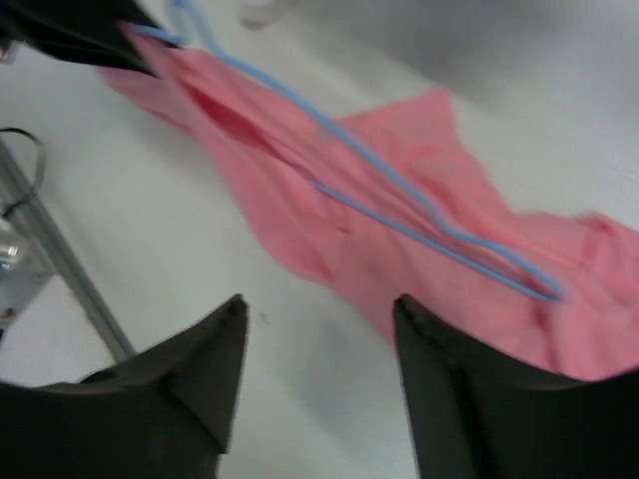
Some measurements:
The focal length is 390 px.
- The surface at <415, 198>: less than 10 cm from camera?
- no
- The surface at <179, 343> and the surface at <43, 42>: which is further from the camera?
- the surface at <43, 42>
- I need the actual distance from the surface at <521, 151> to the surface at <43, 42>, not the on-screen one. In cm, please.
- 31.2 cm
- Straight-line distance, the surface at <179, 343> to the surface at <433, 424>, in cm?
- 6.5 cm
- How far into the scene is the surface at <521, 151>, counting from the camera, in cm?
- 28.9 cm
